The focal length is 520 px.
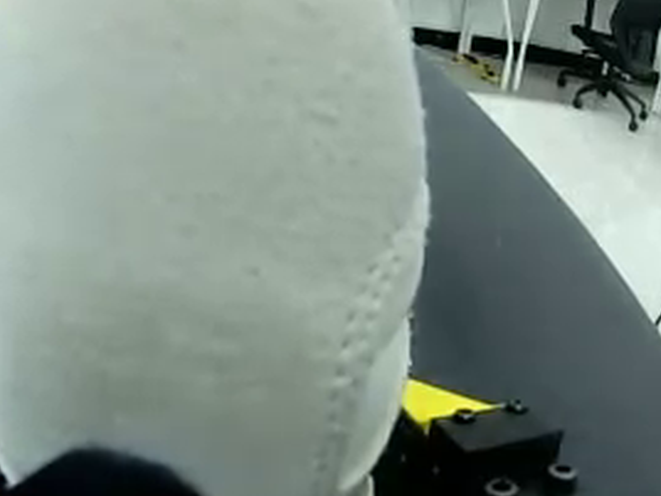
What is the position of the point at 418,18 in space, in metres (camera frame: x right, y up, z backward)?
(0.636, 1.440, -3.122)

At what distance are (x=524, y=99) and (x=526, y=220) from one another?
2798mm

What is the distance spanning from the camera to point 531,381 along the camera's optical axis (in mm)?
160

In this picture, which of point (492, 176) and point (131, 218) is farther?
point (492, 176)

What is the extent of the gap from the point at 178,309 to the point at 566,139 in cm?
264.2

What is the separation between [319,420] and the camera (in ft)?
0.197

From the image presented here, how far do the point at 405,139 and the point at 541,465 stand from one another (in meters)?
0.062

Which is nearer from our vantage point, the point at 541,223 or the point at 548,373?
the point at 548,373

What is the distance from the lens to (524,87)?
2906 mm

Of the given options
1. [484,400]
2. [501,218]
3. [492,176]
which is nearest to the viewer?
[484,400]

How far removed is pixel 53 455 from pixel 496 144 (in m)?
0.297

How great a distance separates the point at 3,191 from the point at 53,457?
36 mm

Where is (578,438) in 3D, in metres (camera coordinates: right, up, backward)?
(0.082, -0.060, -0.143)

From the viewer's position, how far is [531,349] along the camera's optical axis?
17.1cm

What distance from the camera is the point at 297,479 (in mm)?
63

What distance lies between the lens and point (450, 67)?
2.959 meters

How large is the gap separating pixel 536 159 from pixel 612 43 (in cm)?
124.0

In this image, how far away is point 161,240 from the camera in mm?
50

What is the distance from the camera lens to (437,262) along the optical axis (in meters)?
0.202

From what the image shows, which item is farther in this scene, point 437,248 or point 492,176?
point 492,176

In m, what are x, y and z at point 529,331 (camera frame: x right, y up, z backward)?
(0.073, -0.031, -0.178)

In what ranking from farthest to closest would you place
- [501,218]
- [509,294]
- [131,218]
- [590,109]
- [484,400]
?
[590,109]
[501,218]
[509,294]
[484,400]
[131,218]

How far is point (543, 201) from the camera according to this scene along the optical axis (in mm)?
257
